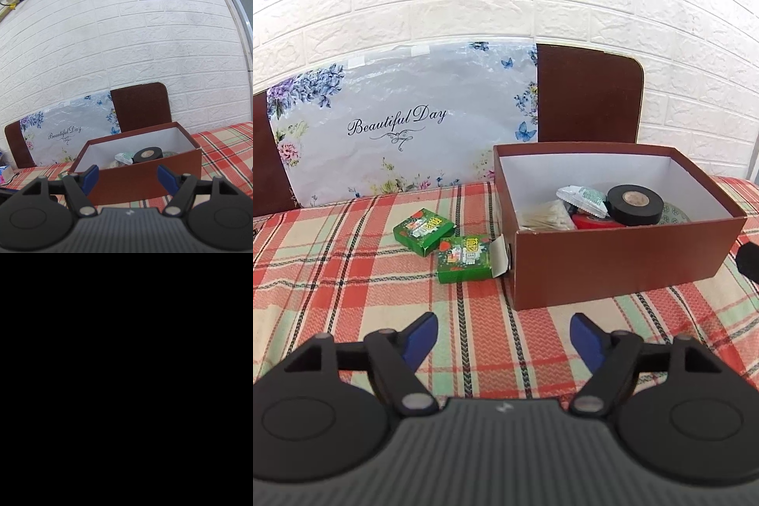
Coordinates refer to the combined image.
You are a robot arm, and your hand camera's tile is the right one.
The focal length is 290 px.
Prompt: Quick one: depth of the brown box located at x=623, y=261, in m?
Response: It's about 0.26 meters away.

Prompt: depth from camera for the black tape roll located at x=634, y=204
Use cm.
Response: It's 33 centimeters away.

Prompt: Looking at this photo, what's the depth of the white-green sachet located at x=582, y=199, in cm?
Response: Depth: 35 centimeters.

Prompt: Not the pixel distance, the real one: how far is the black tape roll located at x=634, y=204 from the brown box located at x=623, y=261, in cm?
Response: I get 11 centimeters.

